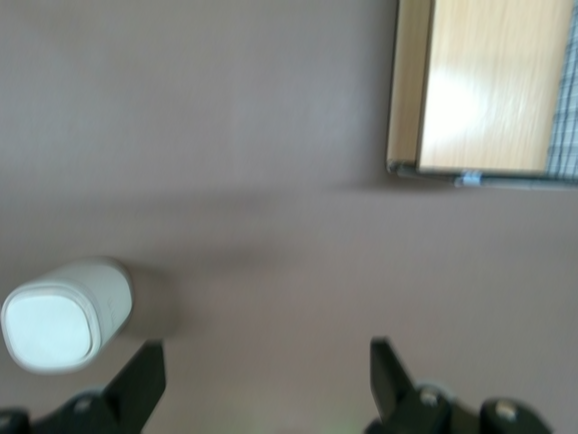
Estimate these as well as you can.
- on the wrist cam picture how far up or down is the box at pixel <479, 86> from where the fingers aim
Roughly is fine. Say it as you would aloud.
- up seventeen centimetres
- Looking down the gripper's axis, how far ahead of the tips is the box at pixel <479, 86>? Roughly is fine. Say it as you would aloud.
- twenty-eight centimetres
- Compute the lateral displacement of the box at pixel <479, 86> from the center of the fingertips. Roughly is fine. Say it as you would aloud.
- right twenty-three centimetres
